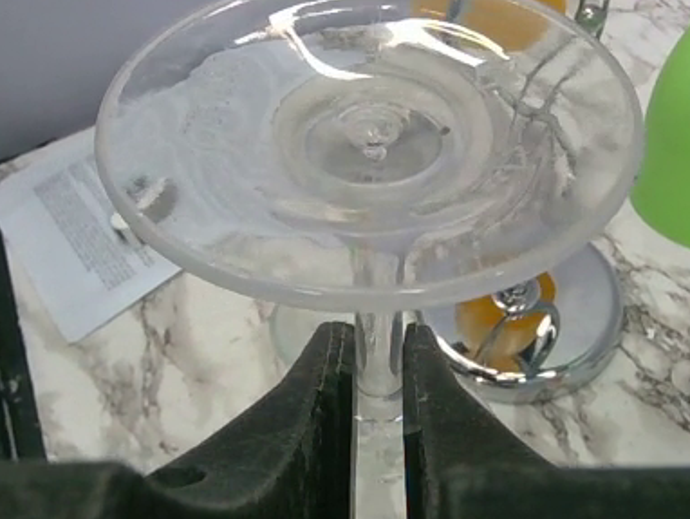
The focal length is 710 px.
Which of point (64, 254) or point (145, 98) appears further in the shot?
point (64, 254)

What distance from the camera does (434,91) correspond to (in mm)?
107

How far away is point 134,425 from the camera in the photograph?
1.639 ft

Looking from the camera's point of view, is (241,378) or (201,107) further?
(241,378)

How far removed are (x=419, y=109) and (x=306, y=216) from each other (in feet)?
0.083

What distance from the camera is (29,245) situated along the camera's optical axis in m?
0.622

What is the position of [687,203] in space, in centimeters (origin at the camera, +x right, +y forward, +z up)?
(13.9, 27.6, 2.3)

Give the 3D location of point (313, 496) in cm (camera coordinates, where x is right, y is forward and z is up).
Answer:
(-0.3, 7.7, -2.5)

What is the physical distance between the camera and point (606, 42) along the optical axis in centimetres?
65.7

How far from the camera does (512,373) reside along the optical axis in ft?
1.464

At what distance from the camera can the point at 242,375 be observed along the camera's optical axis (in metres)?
0.507

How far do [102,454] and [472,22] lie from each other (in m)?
0.453

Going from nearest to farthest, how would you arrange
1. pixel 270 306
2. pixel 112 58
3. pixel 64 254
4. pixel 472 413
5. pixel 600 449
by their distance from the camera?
pixel 472 413
pixel 600 449
pixel 270 306
pixel 64 254
pixel 112 58

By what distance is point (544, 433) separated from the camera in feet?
1.442

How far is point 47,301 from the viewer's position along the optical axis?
58.0 centimetres

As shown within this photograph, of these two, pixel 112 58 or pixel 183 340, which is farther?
pixel 112 58

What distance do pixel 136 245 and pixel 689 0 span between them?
57.7 cm

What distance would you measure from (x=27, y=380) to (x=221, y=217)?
1.658 ft

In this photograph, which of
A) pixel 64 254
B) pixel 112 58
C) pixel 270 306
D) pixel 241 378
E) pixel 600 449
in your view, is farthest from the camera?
pixel 112 58

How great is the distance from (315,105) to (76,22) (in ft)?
2.156

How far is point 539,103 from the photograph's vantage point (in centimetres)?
10.0

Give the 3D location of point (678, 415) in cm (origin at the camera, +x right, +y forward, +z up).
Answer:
(21.0, 42.9, -9.8)

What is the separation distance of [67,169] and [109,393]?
0.820 ft
